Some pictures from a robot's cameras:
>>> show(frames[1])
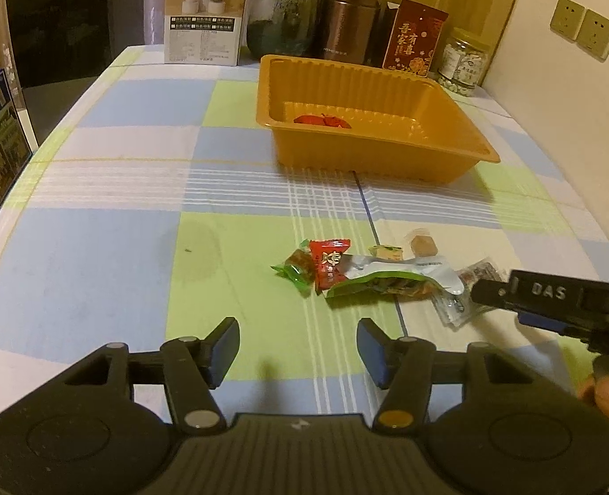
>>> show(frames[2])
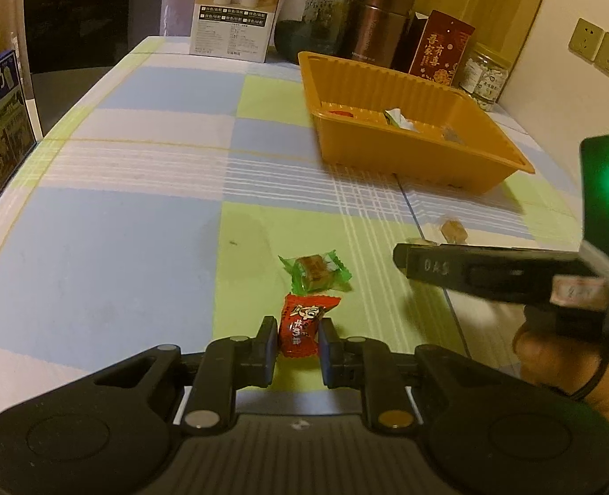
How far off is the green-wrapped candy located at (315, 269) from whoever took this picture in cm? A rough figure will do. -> approx. 22 cm
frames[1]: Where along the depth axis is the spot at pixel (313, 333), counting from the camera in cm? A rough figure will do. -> approx. 23 cm
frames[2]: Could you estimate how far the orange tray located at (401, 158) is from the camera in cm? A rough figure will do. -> approx. 31 cm
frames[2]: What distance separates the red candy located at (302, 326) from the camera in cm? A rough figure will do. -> approx. 16 cm
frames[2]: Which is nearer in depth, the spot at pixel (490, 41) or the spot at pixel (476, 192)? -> the spot at pixel (476, 192)
